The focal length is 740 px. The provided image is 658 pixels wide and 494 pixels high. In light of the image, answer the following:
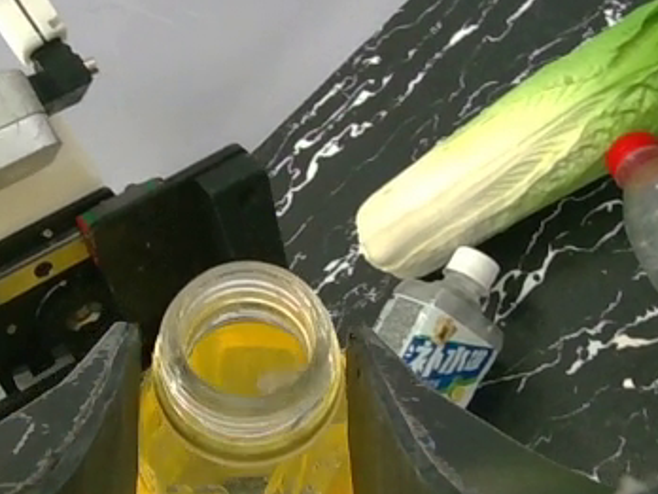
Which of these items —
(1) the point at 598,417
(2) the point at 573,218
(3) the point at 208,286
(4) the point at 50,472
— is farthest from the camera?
(2) the point at 573,218

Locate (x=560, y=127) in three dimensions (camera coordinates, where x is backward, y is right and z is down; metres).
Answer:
(-0.465, 0.140, -0.072)

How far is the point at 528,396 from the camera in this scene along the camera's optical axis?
46.0 cm

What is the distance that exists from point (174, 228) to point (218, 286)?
103 mm

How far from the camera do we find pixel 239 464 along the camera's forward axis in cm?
12.5

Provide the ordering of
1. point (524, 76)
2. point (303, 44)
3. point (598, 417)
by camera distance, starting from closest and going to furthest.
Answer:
1. point (598, 417)
2. point (524, 76)
3. point (303, 44)

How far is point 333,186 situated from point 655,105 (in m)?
0.303

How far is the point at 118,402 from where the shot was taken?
10.3cm

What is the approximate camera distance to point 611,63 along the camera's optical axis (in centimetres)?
45.8

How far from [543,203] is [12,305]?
364mm

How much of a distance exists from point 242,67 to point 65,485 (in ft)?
2.503

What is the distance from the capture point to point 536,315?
48.7 cm

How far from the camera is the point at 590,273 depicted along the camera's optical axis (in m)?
0.480

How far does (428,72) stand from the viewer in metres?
0.691

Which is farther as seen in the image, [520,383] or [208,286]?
[520,383]

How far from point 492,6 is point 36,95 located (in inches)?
22.27

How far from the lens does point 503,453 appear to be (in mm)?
88

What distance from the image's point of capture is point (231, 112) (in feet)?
2.698

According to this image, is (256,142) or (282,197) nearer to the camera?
(282,197)

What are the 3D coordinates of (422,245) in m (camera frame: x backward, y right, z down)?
(-0.512, 0.062, -0.001)

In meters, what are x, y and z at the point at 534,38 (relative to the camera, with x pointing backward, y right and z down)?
(-0.624, 0.167, -0.170)

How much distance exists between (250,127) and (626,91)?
471 millimetres
